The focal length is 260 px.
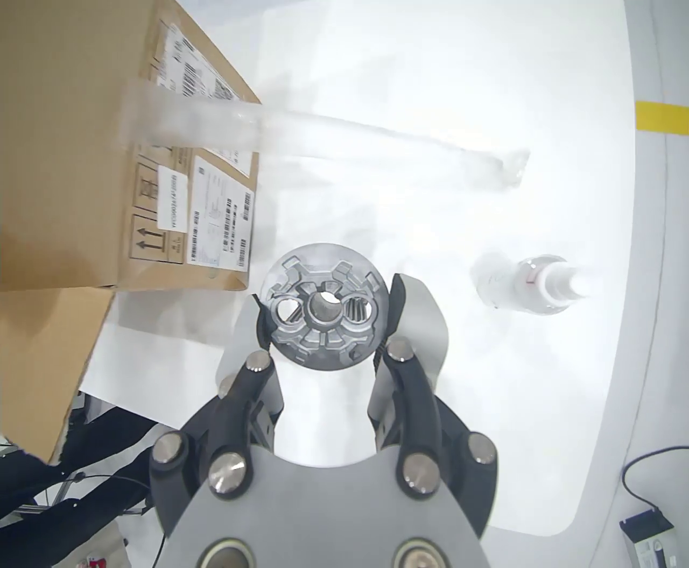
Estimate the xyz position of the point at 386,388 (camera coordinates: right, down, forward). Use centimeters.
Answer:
(1.6, 3.4, 8.3)

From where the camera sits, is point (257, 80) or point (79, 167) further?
point (257, 80)

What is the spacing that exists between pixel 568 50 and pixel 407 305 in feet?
1.12

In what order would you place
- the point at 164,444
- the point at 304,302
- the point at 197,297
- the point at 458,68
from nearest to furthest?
the point at 164,444
the point at 304,302
the point at 458,68
the point at 197,297

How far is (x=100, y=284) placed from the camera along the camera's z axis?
17.0 cm

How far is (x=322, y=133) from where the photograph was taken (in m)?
0.30

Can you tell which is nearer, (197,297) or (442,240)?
(442,240)

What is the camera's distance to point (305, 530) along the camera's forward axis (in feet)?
0.16

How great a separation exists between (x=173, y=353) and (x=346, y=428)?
267mm

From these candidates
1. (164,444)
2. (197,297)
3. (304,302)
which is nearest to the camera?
(164,444)

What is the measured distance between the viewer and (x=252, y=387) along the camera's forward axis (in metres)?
0.08

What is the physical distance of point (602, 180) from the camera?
0.22m

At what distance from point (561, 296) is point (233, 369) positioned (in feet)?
0.53

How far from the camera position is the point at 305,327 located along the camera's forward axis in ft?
0.37

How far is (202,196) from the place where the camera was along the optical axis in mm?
248

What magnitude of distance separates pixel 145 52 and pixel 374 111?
8.34 inches

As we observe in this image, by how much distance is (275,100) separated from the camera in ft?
1.03

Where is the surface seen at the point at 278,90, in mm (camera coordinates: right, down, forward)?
(-73, -242, 312)

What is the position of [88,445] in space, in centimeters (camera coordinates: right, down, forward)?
(-83.7, 54.1, 82.1)

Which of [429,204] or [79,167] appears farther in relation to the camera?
[429,204]

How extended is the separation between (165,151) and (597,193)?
1.250 ft

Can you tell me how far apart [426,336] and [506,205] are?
0.23 meters

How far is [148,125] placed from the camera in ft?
0.60
